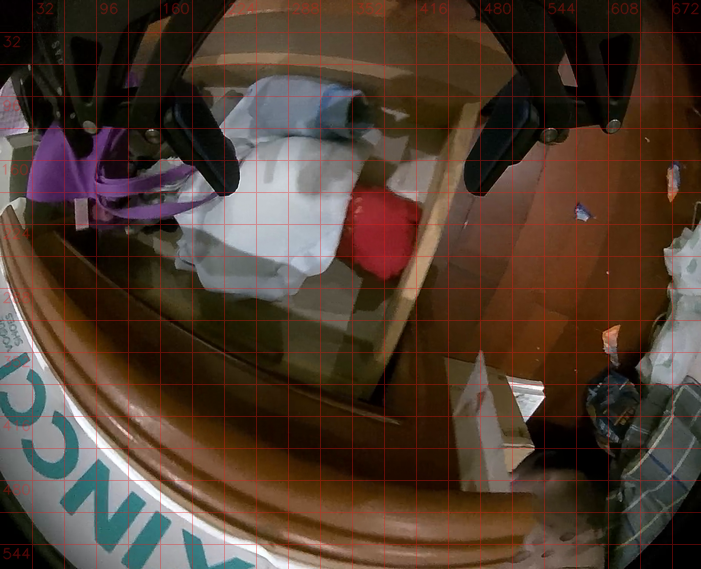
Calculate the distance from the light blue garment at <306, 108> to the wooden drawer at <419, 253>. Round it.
5 in
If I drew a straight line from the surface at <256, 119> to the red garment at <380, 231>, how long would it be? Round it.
5 in
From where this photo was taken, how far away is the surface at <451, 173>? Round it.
6 in
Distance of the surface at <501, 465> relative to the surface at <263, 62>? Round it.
12 in
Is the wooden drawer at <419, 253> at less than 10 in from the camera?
yes
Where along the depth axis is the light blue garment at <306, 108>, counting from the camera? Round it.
6 in
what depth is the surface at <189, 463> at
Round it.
2 in
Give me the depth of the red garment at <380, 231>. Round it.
8 in
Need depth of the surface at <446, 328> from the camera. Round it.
21 in
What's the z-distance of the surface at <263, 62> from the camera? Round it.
6 in
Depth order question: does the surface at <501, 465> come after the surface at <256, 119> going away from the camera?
no
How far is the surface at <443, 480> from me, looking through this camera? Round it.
3 in
